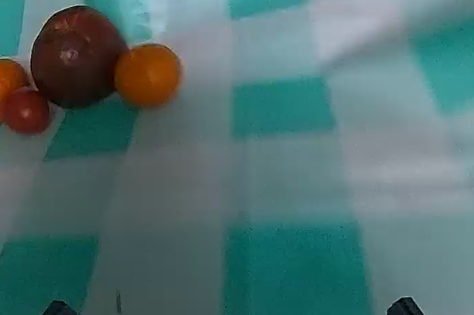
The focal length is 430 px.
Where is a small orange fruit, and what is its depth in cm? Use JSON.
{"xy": [148, 71], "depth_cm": 23.3}
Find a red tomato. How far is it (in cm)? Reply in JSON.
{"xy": [24, 109], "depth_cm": 24.0}
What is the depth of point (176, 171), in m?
0.210
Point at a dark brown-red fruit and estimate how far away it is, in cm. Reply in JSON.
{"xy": [78, 46], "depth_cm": 23.5}
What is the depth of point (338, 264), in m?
0.161
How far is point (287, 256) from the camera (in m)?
0.166
